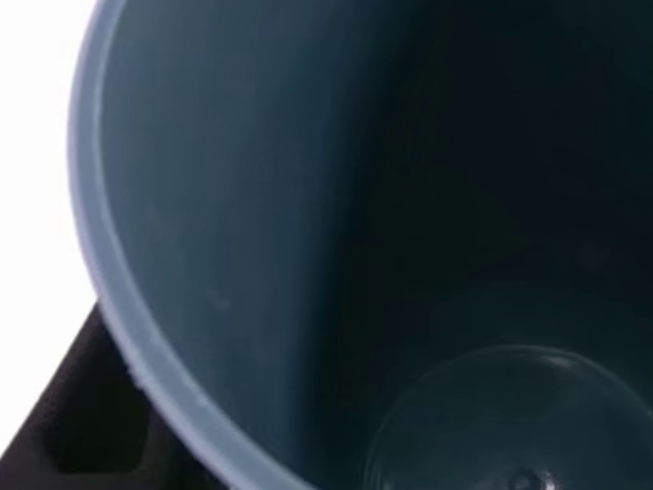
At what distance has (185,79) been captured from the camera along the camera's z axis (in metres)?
0.095

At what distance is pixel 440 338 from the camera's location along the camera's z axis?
0.177m

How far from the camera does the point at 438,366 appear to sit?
0.592 feet

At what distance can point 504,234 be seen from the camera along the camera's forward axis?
15.9cm

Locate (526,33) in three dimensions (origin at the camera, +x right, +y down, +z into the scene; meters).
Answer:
(0.026, -0.028, 0.126)

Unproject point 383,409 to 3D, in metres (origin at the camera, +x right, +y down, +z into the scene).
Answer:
(0.011, 0.029, 0.178)

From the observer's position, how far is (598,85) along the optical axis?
0.428 feet

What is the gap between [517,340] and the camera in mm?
178

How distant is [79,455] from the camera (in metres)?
0.103

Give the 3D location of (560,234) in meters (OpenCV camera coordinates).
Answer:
(0.038, -0.002, 0.157)

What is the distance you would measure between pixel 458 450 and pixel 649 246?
0.166ft

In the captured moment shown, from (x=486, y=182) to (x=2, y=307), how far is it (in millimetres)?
171

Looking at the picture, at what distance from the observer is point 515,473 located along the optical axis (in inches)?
6.66

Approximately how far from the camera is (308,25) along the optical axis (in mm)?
112
